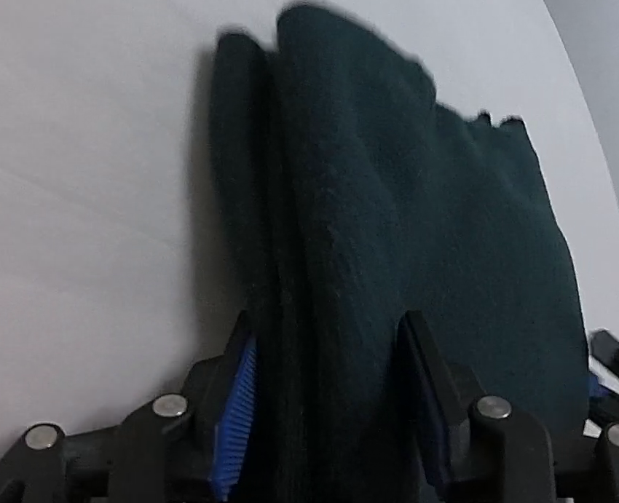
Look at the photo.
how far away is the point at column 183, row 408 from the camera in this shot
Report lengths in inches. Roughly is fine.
It's roughly 3 inches from the lens.
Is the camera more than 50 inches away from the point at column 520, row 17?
Nope
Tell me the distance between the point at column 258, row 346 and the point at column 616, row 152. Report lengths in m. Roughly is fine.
1.79 metres
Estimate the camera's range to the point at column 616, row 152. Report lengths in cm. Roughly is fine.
The depth is 140 centimetres.
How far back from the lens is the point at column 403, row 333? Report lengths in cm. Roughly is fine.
Its depth is about 11 centimetres.
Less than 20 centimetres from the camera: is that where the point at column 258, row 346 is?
Yep
